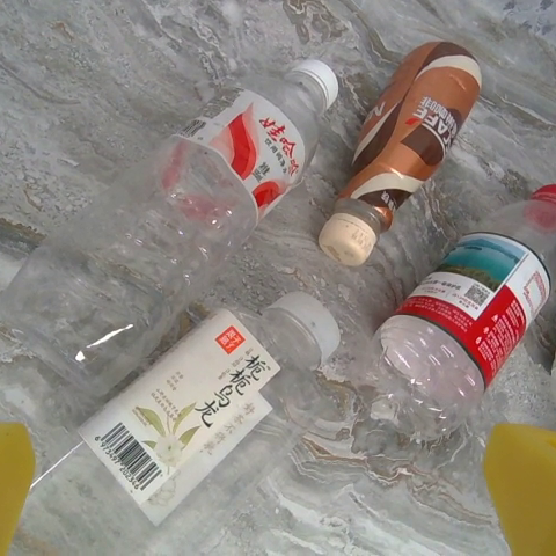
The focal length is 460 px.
Which way would a fan aimed from the red-white label at column 241, row 146 at the brown bottle at column 408, row 127 push the air, left or right as seen by the camera? Answer in JSON. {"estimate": "right"}
Printed on a clear overhead transparency and flipped over, which side of the red-white label at column 241, row 146 would the brown bottle at column 408, row 127 show up on, right or left? Answer in JSON. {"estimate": "left"}
